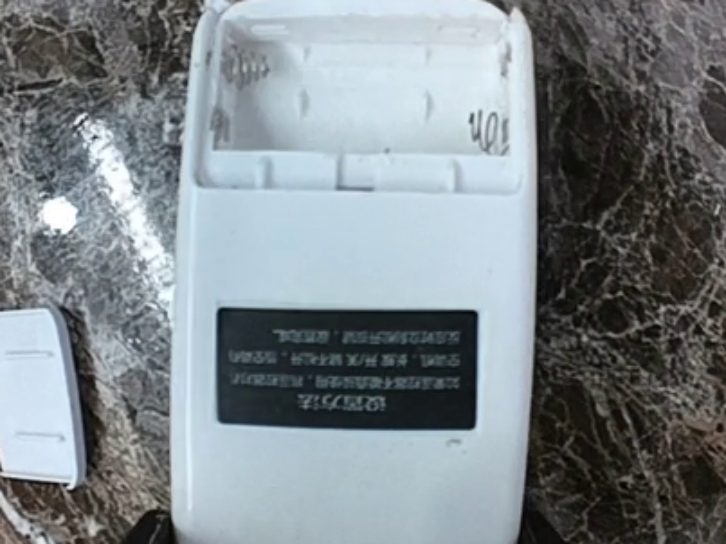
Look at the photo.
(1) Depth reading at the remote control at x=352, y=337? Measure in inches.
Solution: around 3.4 in
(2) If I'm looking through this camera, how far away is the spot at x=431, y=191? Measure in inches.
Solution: around 3.5 in
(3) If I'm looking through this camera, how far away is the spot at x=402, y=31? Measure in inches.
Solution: around 3.7 in
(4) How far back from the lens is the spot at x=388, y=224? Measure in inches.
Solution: around 3.5 in
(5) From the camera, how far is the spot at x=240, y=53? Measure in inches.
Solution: around 3.8 in
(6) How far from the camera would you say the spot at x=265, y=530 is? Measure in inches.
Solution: around 3.4 in
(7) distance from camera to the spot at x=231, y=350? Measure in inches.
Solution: around 3.5 in
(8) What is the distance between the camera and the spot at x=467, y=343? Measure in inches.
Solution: around 3.4 in
